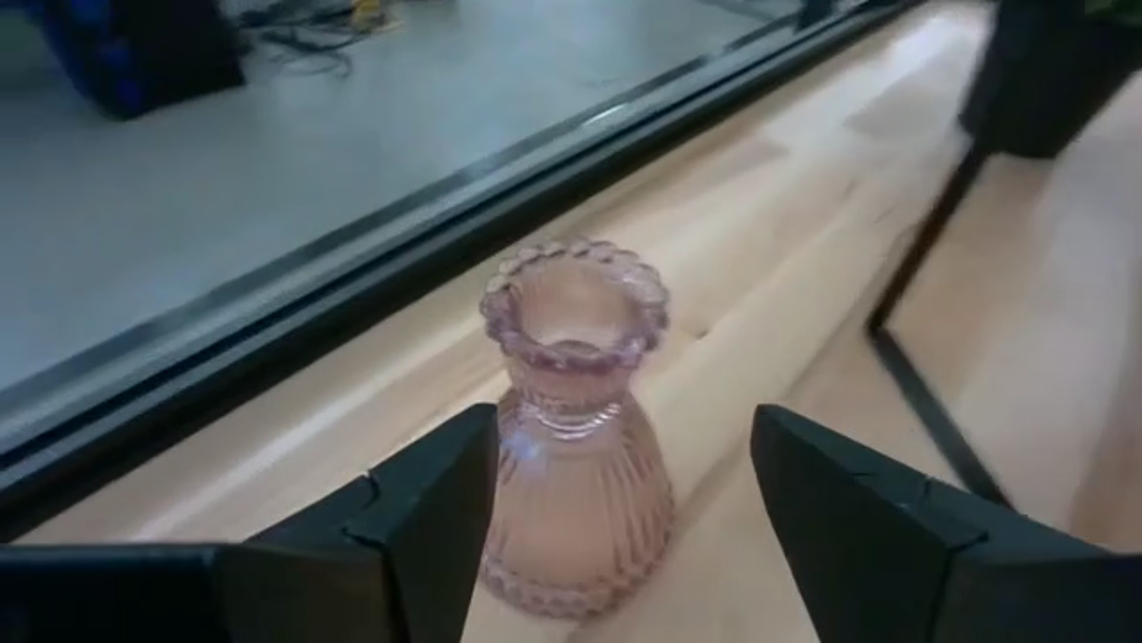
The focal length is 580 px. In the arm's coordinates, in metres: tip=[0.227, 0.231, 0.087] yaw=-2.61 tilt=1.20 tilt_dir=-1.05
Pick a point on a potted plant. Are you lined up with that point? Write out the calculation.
Potted plant: at (1060, 61)
Spot straight below the gripper: (611, 573)
Error right in the picture ≈ 0.244 m
Error up in the picture ≈ 0.249 m
Picture right, in the arm's axes = (cos(yaw), sin(yaw)) = (cos(-2.61), sin(-2.61)) = (-0.862, -0.507)
Picture up, in the arm's axes = (-sin(yaw), cos(yaw)) = (0.507, -0.862)
Move = error right × picture right + error up × picture up = 0.244 × (-0.862, -0.507) + 0.249 × (0.507, -0.862) = (-0.084, -0.338) m
Goal = tip + move = (0.227, 0.231) + (-0.084, -0.338) = (0.143, -0.107) m
Length of the move = √((-0.084)² + (-0.338)²) = 0.348 m
Lined up (within 0.02 m)? 0.348 ≥ 0.02, so no
